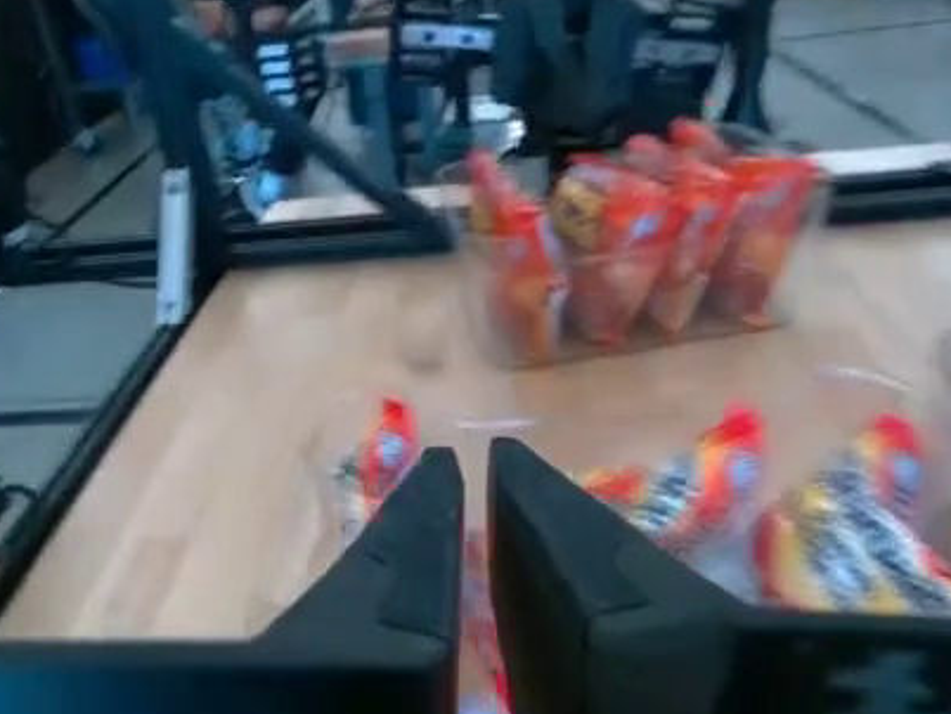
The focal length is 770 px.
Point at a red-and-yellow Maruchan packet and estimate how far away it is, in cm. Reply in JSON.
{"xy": [774, 180], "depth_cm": 52.2}
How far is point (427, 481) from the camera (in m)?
0.09
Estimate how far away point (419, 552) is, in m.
0.07
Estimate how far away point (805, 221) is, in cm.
53.1
